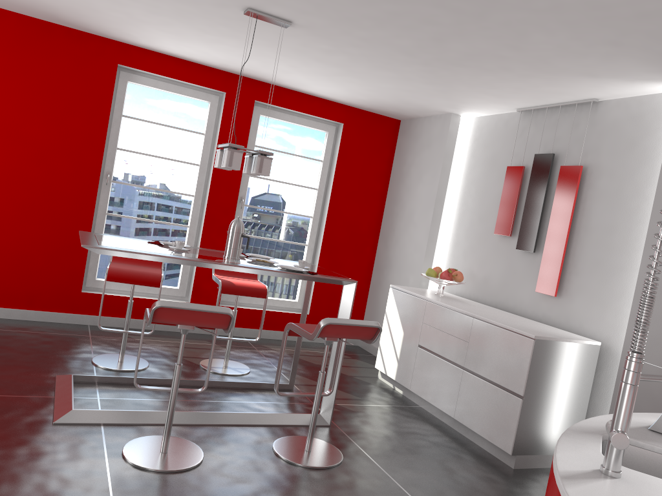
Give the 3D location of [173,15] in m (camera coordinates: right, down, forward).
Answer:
(-1.12, -1.66, 4.08)

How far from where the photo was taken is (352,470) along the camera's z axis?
3241 millimetres

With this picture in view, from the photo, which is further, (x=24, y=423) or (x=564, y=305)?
(x=564, y=305)

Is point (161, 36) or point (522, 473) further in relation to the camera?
point (161, 36)

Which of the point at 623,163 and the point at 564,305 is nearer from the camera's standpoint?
the point at 623,163

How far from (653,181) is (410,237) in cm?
252

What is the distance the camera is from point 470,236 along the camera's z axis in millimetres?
5388

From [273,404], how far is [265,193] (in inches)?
102

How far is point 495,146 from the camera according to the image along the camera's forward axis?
526 cm

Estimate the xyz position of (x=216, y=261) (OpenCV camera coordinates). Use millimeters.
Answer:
(-694, 80, 3467)

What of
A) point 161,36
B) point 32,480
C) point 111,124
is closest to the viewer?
point 32,480

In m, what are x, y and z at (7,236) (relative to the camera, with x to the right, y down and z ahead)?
(-2.81, -0.10, 4.97)

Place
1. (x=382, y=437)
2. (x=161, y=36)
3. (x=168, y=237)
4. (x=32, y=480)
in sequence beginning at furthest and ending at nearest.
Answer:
(x=168, y=237), (x=161, y=36), (x=382, y=437), (x=32, y=480)

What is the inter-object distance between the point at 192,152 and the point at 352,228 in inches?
74.5

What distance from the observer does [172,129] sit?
18.2 feet

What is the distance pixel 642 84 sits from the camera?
373 cm

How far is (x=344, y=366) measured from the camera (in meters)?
5.51

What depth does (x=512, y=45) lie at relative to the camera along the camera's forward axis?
3457 millimetres

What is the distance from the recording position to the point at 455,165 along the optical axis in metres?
5.76

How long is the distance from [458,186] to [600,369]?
7.61ft

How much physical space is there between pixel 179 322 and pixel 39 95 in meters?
3.24

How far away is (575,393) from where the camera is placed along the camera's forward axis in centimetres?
385

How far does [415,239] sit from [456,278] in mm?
979
